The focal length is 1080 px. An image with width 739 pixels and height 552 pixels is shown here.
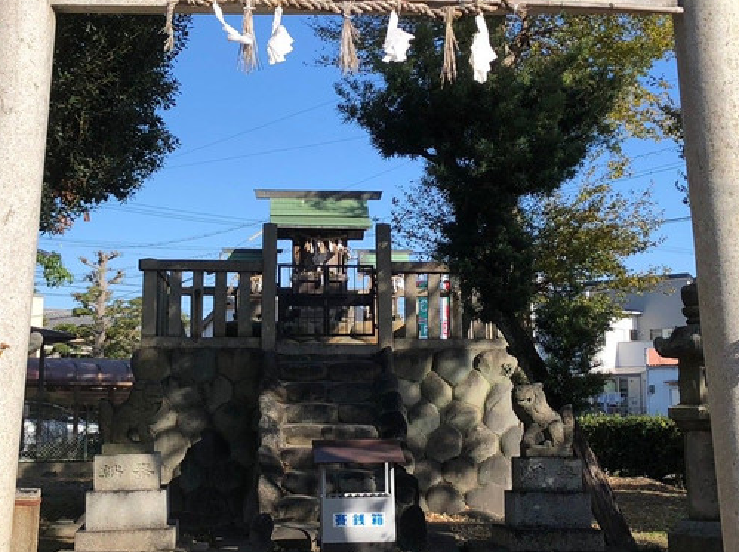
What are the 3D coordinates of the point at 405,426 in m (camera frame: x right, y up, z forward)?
(0.43, -1.84, 13.27)

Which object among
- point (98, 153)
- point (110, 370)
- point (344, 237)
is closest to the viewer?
point (98, 153)

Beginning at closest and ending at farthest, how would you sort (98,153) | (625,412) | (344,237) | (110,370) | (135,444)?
1. (98,153)
2. (135,444)
3. (344,237)
4. (110,370)
5. (625,412)

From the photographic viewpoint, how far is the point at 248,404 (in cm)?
1443

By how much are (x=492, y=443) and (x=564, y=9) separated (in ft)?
32.7

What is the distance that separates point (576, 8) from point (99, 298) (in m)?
35.3

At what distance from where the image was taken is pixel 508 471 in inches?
582

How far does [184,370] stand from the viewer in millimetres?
14428

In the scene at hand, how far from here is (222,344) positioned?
1459 cm

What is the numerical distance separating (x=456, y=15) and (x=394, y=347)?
968 centimetres

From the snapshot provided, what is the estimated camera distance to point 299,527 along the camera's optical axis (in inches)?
457

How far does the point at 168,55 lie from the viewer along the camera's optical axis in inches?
442

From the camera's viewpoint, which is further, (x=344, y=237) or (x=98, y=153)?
(x=344, y=237)

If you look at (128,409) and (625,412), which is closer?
(128,409)

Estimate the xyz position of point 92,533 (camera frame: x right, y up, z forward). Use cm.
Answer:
(-270, -251, 1058)

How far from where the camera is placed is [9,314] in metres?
4.83

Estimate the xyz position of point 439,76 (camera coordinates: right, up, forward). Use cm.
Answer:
(78, 225, 1209)

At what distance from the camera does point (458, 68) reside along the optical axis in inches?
476

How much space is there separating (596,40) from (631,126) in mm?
1920

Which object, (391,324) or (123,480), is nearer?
(123,480)

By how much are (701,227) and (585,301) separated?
39.9 ft

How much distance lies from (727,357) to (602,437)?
57.5 ft

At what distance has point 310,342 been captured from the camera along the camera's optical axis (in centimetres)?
1567
